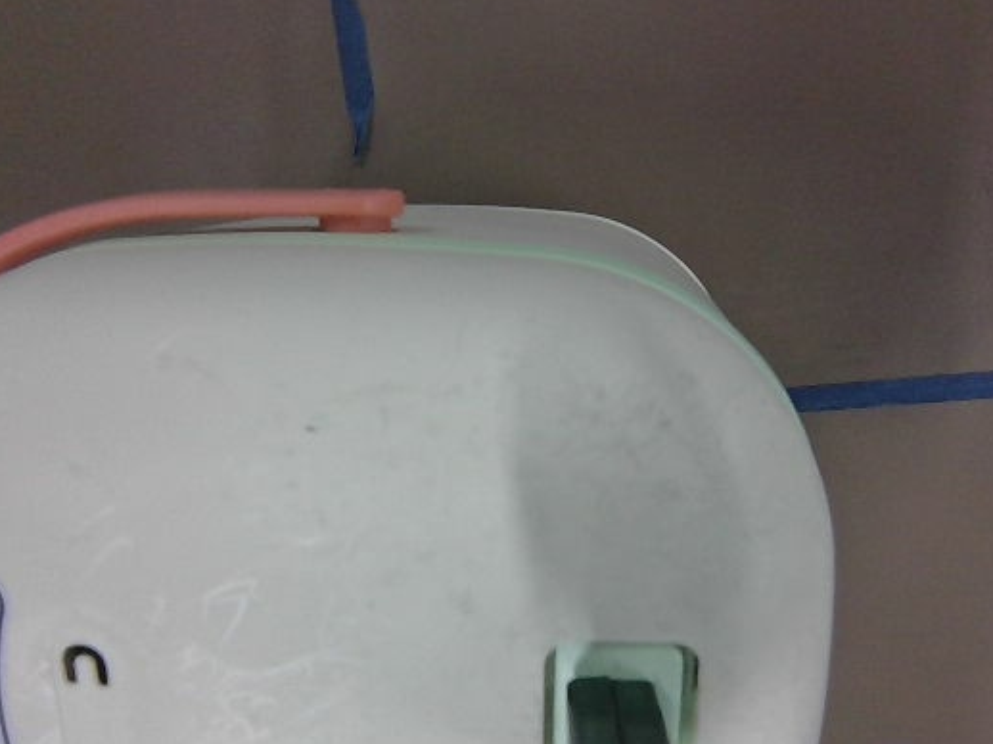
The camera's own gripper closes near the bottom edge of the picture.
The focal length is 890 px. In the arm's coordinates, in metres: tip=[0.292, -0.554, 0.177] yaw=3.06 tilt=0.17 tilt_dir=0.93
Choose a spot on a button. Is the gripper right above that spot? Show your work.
Button: pixel (622, 660)
Going straight down, the gripper lands at: (625, 457)
Offset right in the image ≈ 0.001 m
Offset up in the image ≈ 0.021 m, ignoring height (the point only appears below the landing spot because of the viewpoint)
Image right, in the arm's axes = (cos(yaw), sin(yaw)) = (cos(3.06), sin(3.06)) = (-0.997, 0.082)
Image up, in the arm's axes = (-sin(yaw), cos(yaw)) = (-0.082, -0.997)
Move = offset right * image right + offset up * image up = 0.001 * (-0.997, 0.082) + 0.021 * (-0.082, -0.997) = (-0.003, -0.021) m
Goal = tip + move = (0.292, -0.554) + (-0.003, -0.021) = (0.289, -0.575) m
Length of the move = sqrt((-0.003)^2 + (-0.021)^2) = 0.021 m
Lined up (within 0.02 m)? 0.021 >= 0.02, so no
